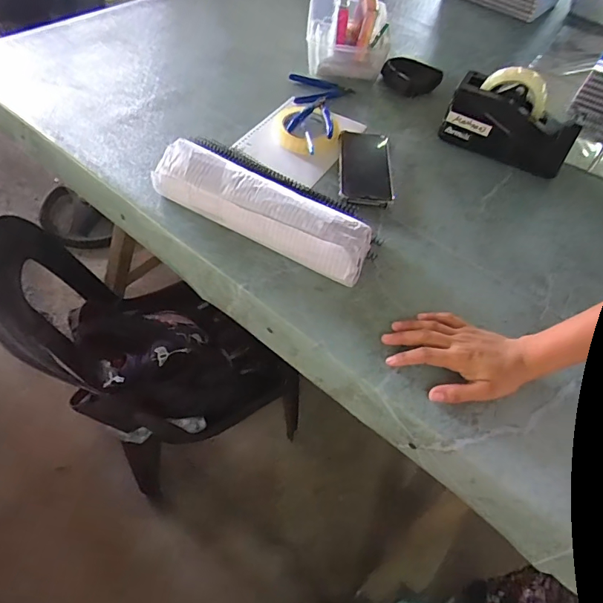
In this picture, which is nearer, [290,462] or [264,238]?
[264,238]

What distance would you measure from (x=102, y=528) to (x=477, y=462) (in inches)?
39.93

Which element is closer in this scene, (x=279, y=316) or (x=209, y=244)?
(x=279, y=316)

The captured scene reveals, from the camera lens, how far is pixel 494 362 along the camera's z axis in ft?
1.54

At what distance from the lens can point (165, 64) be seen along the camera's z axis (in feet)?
2.71

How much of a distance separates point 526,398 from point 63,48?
37.58 inches

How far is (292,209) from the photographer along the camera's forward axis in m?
0.53

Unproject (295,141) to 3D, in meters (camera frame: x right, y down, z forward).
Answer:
(-0.009, -0.249, 0.691)

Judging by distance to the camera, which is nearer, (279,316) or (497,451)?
(497,451)

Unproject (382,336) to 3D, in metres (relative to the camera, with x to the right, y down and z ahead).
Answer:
(0.092, 0.040, 0.509)

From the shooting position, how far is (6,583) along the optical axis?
3.306 feet

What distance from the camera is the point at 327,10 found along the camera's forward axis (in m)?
0.93

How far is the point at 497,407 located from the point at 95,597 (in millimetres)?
1022

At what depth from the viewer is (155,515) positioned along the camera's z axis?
1.13 meters

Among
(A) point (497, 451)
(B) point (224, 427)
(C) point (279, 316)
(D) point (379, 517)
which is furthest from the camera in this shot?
(D) point (379, 517)

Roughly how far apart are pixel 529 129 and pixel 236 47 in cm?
58.8

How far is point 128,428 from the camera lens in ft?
2.47

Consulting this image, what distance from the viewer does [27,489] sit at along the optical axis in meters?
1.14

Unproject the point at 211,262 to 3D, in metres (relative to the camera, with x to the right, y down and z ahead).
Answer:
(-0.113, -0.049, 0.556)

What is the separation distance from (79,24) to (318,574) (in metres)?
1.35

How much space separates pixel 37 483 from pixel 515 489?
1.18m

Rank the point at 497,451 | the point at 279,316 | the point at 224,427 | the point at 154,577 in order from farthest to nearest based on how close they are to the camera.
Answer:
the point at 154,577, the point at 224,427, the point at 279,316, the point at 497,451

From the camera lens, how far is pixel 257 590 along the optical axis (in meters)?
1.09
